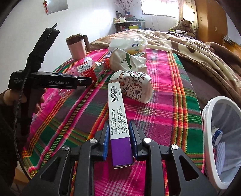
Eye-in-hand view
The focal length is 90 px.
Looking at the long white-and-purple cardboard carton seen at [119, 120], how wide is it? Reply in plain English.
The long white-and-purple cardboard carton seen at [119, 120] is approximately 2.1 centimetres in width.
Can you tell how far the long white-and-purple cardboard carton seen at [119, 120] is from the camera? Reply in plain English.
The picture puts the long white-and-purple cardboard carton seen at [119, 120] at a depth of 10.8 centimetres.
